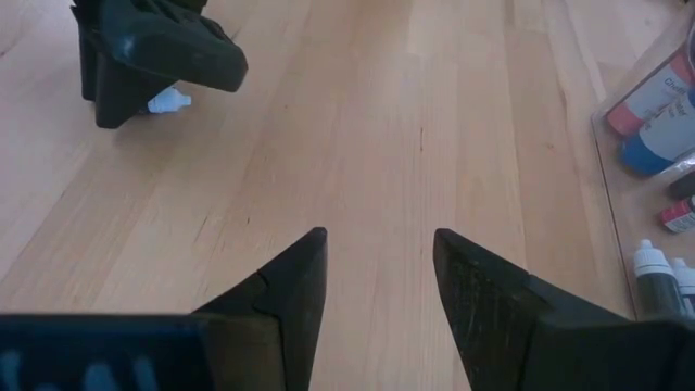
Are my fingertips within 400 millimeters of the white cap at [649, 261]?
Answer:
Yes.
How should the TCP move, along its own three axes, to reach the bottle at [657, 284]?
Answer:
Right by 171 millimeters, down by 64 millimeters, forward by 76 millimeters.
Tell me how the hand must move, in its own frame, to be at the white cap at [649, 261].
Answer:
Right by 171 millimeters, down by 54 millimeters, forward by 85 millimeters.
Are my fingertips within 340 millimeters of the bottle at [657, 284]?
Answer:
Yes.
